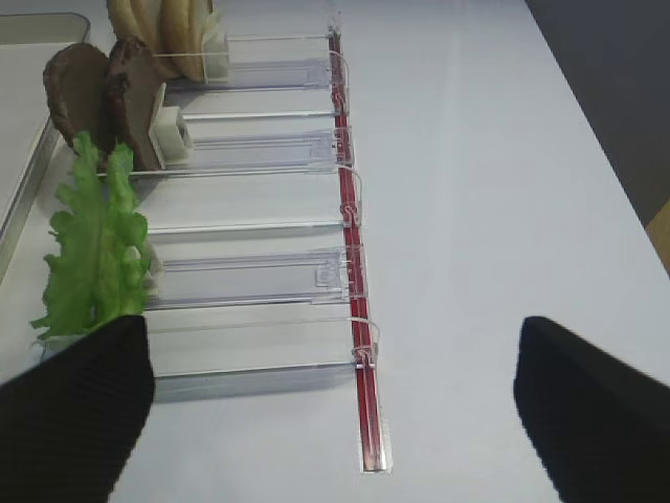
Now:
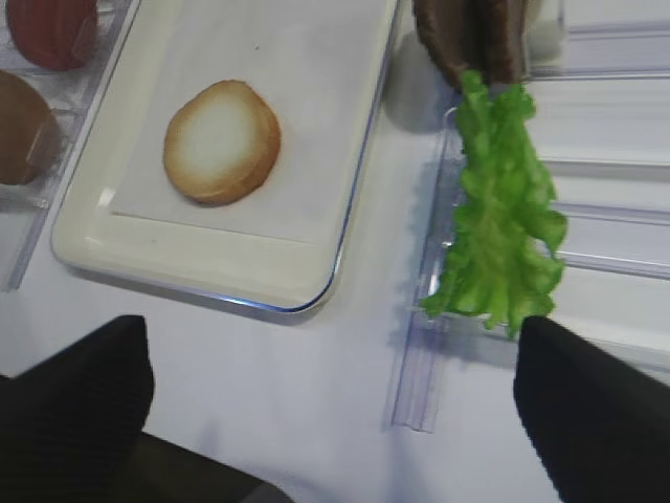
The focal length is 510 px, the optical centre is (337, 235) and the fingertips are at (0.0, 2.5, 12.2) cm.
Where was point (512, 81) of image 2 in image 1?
[143, 166]
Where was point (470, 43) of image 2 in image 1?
[104, 135]
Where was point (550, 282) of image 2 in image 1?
[140, 275]
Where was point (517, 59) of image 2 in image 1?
[145, 149]
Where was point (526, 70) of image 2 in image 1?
[160, 166]
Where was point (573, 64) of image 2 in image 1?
[200, 163]
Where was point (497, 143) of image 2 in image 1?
[105, 182]
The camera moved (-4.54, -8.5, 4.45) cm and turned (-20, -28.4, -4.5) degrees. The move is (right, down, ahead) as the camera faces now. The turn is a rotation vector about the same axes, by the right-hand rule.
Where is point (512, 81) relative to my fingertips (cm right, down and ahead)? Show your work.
Match in image 1: (143, 166)
Lens distortion: small
Corrected for the turn = (143, 166) rotated by (20, 28.4, 4.5) degrees = (414, -32)
Disparity in y = -32 - 81 = -113 px
Pixels from centre = -32 - 235 = -267 px
Depth = (focal length * move down - pixels from centre * move ahead) / disparity = (510 * (-8.5) - (-267) * 4.45) / (-113) = (-4335 - (-1188.15)) / (-113) = -3146.85 / (-113) = 27.8 cm
Right of the camera = (x - centre x) * depth / focal length = (512 - 337) * 27.8 / 510 = 9.5 cm
Down from the camera = (y - centre y) * depth / focal length = (81 - 235) * 27.8 / 510 = -8.4 cm
Offset = (right, down, depth) - fingertips = (9.5, -8.4, 27.8) - (0.0, 2.5, 12.2) = (9.5, -10.9, 15.6) cm
Would the fingertips close on that exact spot? no
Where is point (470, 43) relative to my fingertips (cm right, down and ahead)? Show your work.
Match in image 1: (104, 135)
Lens distortion: small
Corrected for the turn = (104, 135) rotated by (20, 28.4, 4.5) degrees = (377, -65)
Disparity in y = -65 - 43 = -108 px
Pixels from centre = -65 - 235 = -300 px
Depth = (focal length * move down - pixels from centre * move ahead) / disparity = (510 * (-8.5) - (-300) * 4.45) / (-108) = (-4335 - (-1335)) / (-108) = -3000 / (-108) = 27.8 cm
Right of the camera = (x - centre x) * depth / focal length = (470 - 337) * 27.8 / 510 = 7.2 cm
Down from the camera = (y - centre y) * depth / focal length = (43 - 235) * 27.8 / 510 = -10.5 cm
Offset = (right, down, depth) - fingertips = (7.2, -10.5, 27.8) - (0.0, 2.5, 12.2) = (7.2, -13.0, 15.6) cm
Would the fingertips close on that exact spot? no
